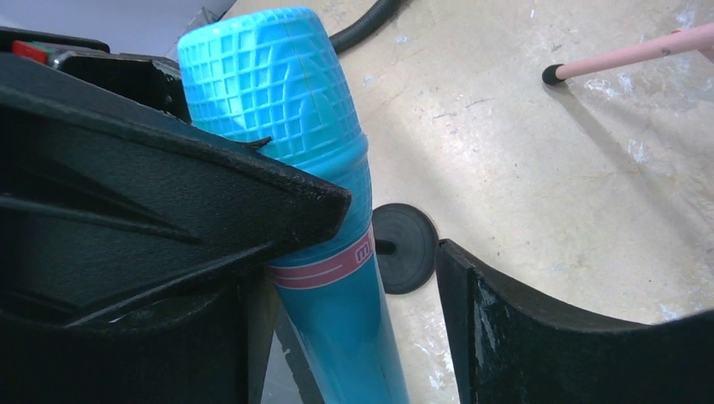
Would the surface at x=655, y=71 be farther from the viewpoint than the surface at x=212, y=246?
Yes
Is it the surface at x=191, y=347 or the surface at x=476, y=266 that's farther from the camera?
I think the surface at x=476, y=266.
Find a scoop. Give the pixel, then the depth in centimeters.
I can't find the scoop in this picture.
